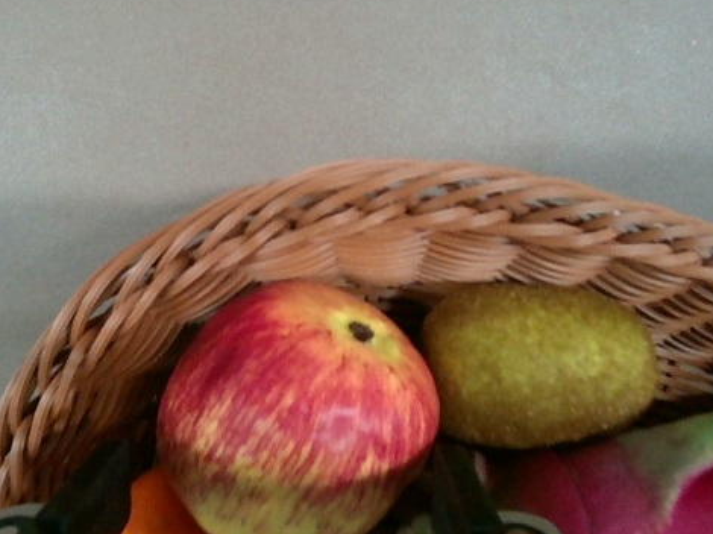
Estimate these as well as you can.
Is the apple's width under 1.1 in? no
